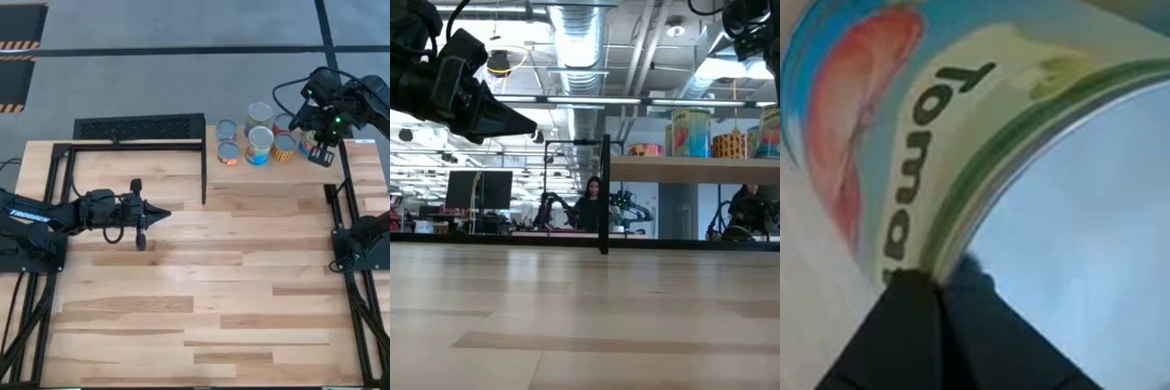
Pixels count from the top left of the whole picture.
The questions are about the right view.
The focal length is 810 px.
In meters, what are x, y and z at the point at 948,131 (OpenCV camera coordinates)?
(-0.004, -0.010, 0.123)

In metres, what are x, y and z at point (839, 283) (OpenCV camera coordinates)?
(-0.038, 0.025, 0.224)

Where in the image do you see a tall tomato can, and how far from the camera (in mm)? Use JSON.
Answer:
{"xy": [1033, 193], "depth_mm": 122}

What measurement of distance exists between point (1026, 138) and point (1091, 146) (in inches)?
0.59

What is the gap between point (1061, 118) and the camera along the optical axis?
0.364ft

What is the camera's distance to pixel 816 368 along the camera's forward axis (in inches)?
9.05

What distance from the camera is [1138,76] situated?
11.4 centimetres

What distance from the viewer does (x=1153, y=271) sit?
140mm

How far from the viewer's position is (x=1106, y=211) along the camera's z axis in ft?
0.43

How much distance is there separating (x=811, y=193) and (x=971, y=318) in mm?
131

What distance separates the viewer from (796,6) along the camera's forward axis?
196mm

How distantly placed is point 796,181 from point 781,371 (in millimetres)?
56

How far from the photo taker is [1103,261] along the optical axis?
13.5cm

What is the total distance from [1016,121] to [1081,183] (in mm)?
16

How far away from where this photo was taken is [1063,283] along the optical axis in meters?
0.13
